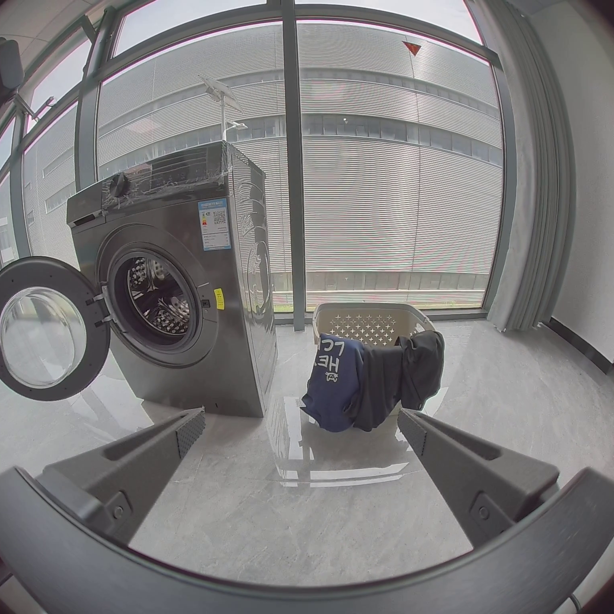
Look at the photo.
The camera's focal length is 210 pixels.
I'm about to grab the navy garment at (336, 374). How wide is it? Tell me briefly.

Best guess: 147 millimetres.

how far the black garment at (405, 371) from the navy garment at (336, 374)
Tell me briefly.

Just about 200 millimetres.

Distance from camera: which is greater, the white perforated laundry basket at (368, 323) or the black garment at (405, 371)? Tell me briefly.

The white perforated laundry basket.

